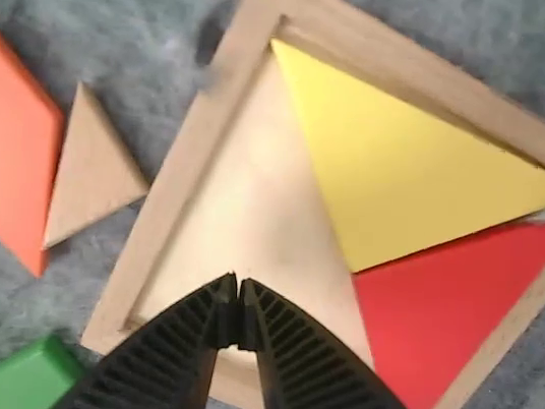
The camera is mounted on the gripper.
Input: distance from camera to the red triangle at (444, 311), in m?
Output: around 0.149m
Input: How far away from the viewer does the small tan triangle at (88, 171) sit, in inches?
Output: around 5.1in
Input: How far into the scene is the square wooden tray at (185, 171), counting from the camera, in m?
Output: around 0.134m
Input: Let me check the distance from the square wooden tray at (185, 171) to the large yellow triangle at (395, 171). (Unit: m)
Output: around 0.060m
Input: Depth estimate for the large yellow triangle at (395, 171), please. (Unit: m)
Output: around 0.134m
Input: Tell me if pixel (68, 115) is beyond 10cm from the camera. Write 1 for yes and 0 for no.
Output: 1
